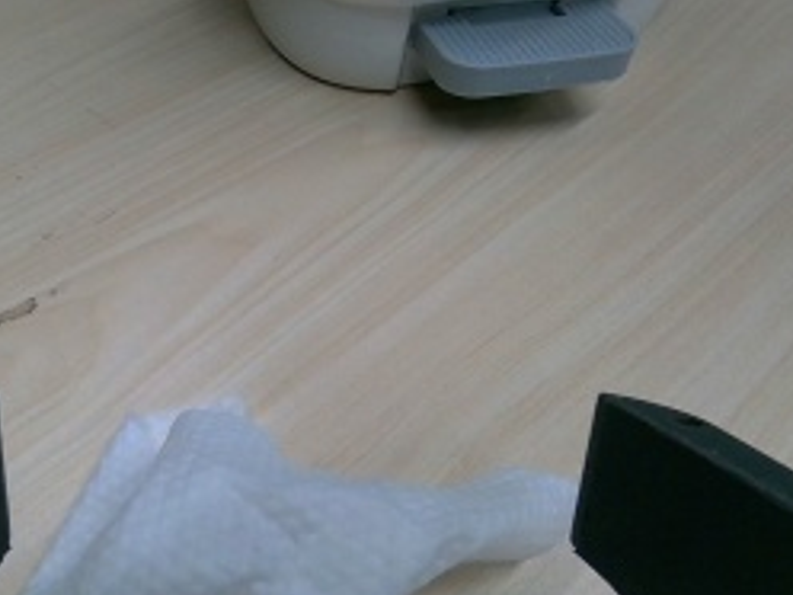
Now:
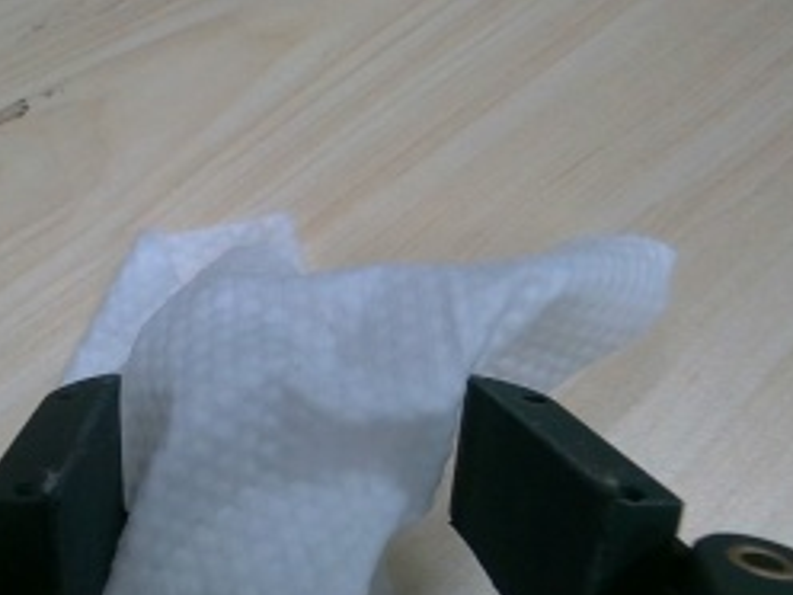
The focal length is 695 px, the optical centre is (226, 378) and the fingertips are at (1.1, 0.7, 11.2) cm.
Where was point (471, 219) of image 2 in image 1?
[394, 394]
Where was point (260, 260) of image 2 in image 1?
[219, 436]
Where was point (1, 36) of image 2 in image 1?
[18, 244]
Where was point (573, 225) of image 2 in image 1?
[480, 398]
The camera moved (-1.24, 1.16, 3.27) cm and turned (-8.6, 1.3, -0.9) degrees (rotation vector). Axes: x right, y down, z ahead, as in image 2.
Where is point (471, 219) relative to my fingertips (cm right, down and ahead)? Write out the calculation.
In image 1: (394, 394)
Lens distortion: small
With the camera's turn undone = (394, 394) rotated by (8.6, -1.3, 0.9) degrees = (379, 292)
Shift in x = 379 − 471 = -92 px
Pixels from centre = 379 − 226 = 153 px
Depth = (focal length × move right − pixels from centre × move ahead) / shift = (695 × (-1.24) − 153 × 3.27) / (-92) = (-861.8 − 500.31) / (-92) = -1362.11 / (-92) = 14.8 cm
Right of the camera = (x − centre x) × depth / focal length = (471 − 226) × 14.8 / 695 = 5.2 cm
Down from the camera = (y − centre y) × depth / focal length = (219 − 378) × 14.8 / 695 = -3.4 cm
Offset = (right, down, depth) − fingertips = (5.2, -3.4, 14.8) − (1.1, 0.7, 11.2) = (4.1, -4.1, 3.6) cm
Between the fingers? no
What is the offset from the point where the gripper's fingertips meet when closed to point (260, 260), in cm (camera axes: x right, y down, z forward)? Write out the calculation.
In image 1: (219, 436)
Lens distortion: small
With the camera's turn undone = (219, 436) rotated by (8.6, -1.3, 0.9) degrees = (203, 331)
Shift in y = 331 − 260 = 71 px
Pixels from centre = 331 − 378 = -47 px
Depth = (focal length × move down − pixels from centre × move ahead) / shift = (695 × 1.16 − (-47) × 3.27) / 71 = (806.2 − (-153.69)) / 71 = 959.89 / 71 = 13.5 cm
Right of the camera = (x − centre x) × depth / focal length = (260 − 226) × 13.5 / 695 = 0.7 cm
Down from the camera = (y − centre y) × depth / focal length = (260 − 378) × 13.5 / 695 = -2.3 cm
Offset = (right, down, depth) − fingertips = (0.7, -2.3, 13.5) − (1.1, 0.7, 11.2) = (-0.4, -3.0, 2.3) cm
Between the fingers? no
